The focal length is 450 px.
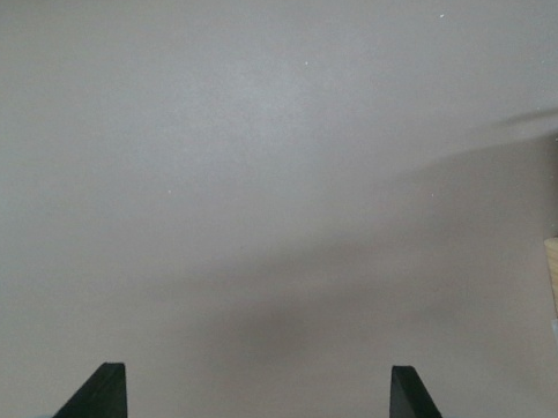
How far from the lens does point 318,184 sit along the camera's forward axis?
0.539m

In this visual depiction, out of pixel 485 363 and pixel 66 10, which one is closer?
pixel 66 10

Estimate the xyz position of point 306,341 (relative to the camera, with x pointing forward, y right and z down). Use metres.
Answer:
(0.567, 0.035, 0.167)

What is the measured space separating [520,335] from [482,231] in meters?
0.148

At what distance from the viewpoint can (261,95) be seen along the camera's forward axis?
1.719 feet

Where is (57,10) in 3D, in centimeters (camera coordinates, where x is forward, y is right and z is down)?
(51.3, -25.4, -22.8)

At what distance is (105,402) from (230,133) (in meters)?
0.421

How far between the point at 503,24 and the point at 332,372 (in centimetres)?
47.1

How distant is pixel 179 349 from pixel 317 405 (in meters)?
0.191

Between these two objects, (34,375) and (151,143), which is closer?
(151,143)

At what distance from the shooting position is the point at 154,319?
56.3cm

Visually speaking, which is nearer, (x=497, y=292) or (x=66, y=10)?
(x=66, y=10)

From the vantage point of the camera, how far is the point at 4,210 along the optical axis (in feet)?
1.791

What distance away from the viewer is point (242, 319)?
563 millimetres

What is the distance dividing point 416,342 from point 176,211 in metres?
0.343

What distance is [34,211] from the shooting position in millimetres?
546

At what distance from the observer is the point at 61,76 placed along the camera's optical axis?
1.715 feet

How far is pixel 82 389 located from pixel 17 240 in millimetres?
494

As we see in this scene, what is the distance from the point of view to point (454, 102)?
0.525 m

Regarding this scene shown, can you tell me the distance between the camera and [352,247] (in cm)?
55.0

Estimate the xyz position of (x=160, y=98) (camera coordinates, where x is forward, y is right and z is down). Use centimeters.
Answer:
(52.5, -13.9, -12.9)
